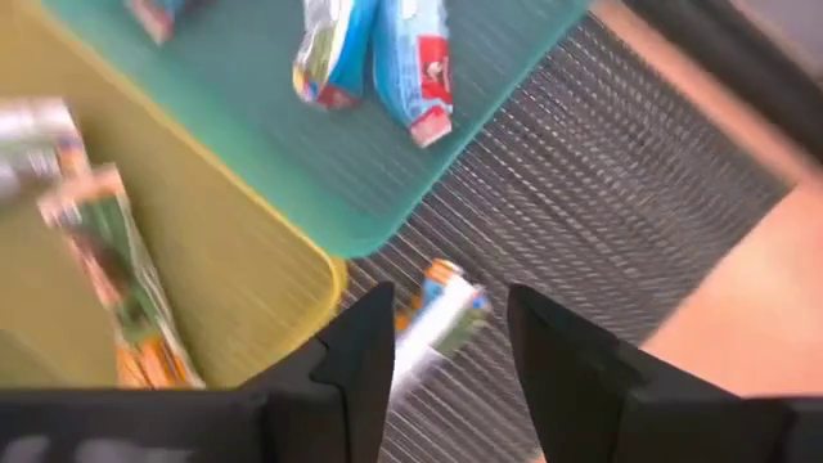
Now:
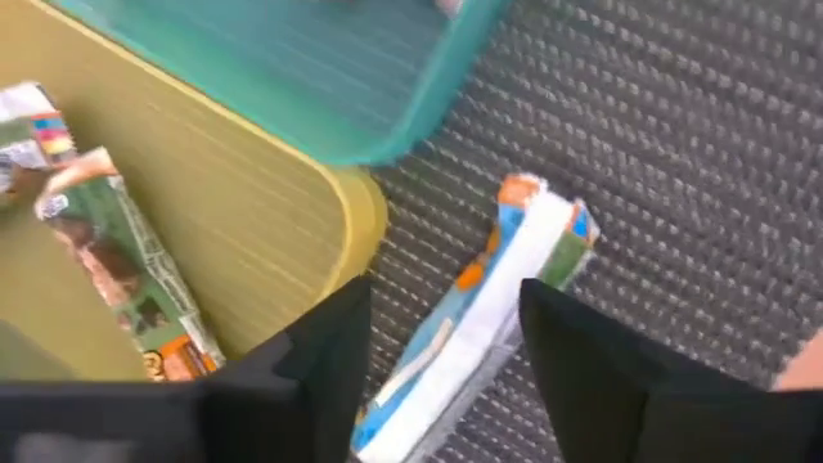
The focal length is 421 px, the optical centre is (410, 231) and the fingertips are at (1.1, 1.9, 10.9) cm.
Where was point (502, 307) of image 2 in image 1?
[419, 349]
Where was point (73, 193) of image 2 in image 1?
[86, 206]
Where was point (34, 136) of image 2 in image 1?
[56, 150]
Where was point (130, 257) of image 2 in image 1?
[125, 266]
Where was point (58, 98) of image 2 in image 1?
[79, 121]
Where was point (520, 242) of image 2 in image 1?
[437, 306]
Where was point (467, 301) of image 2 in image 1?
[398, 340]
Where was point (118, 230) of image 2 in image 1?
[119, 243]
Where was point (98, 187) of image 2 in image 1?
[107, 204]
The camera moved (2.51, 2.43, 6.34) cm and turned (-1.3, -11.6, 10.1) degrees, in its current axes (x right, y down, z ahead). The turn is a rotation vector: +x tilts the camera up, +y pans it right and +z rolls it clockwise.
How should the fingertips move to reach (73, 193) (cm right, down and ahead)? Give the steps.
Same point in image 1: (86, 206)
Lens distortion: small
Without the rotation = (86, 206) rotated by (1.3, 11.6, -10.1) degrees = (204, 243)
Shift in x = 204 − 73 = 131 px
Pixels from centre = 204 − 410 = -206 px
Depth = (focal length × move right − pixels from centre × move ahead) / shift = (421 × 2.51 − (-206) × 6.34) / 131 = (1056.71 − (-1306.04)) / 131 = 2362.75 / 131 = 18.0 cm
Right of the camera ≈ -14.6 cm
Down from the camera ≈ -1.6 cm
Offset = (right, down, depth) − fingertips = (-14.6, -1.6, 18.0) − (1.1, 1.9, 10.9) = (-15.7, -3.5, 7.1) cm
Between the fingers? no
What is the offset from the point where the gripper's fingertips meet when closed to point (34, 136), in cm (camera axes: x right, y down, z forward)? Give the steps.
Same point in image 1: (56, 150)
Lens distortion: small
Without the rotation = (56, 150) rotated by (1.3, 11.6, -10.1) degrees = (173, 200)
Shift in x = 173 − 34 = 139 px
Pixels from centre = 173 − 410 = -237 px
Depth = (focal length × move right − pixels from centre × move ahead) / shift = (421 × 2.51 − (-237) × 6.34) / 139 = (1056.71 − (-1502.58)) / 139 = 2559.29 / 139 = 18.4 cm
Right of the camera ≈ -16.7 cm
Down from the camera ≈ -4.2 cm
Offset = (right, down, depth) − fingertips = (-16.7, -4.2, 18.4) − (1.1, 1.9, 10.9) = (-17.8, -6.1, 7.5) cm
Between the fingers? no
